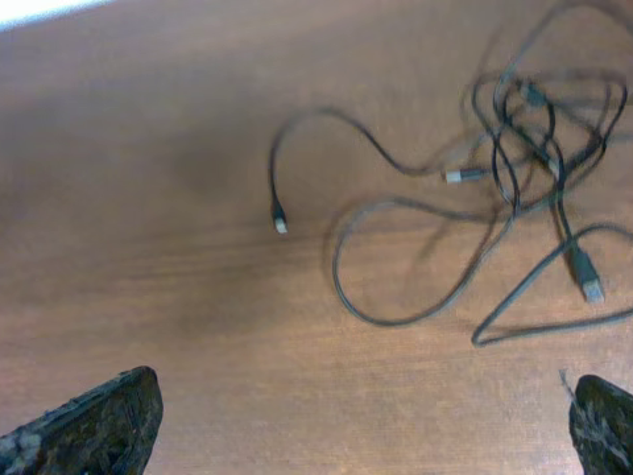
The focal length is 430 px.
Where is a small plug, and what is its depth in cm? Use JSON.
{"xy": [586, 275], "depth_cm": 31.7}
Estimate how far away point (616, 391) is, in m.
0.081
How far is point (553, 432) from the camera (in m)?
0.295
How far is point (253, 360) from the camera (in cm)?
35.5
